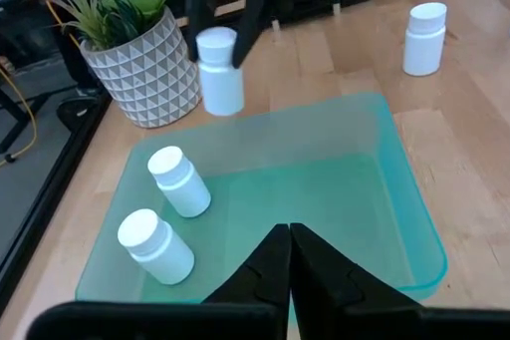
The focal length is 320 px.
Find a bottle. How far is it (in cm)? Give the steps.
Position in the image: (158, 249)
Endpoints: (140, 263), (173, 230)
Apparent size = √((173 - 140)² + (263 - 230)²) = 47 px
Actual size ≈ 3.7 cm
Depth = focal length × actual size / apparent size = 320 × 3.7 / 47 = 25.2 cm
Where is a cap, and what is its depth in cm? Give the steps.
Position in the image: (216, 39)
Endpoints: (197, 45), (233, 45)
Apparent size = 233 - 197 = 36 px
Actual size ≈ 3.0 cm
Depth = focal length × actual size / apparent size = 320 × 3.0 / 36 = 26.7 cm
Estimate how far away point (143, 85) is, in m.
0.42
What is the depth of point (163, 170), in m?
0.30
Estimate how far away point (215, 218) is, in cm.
33.2
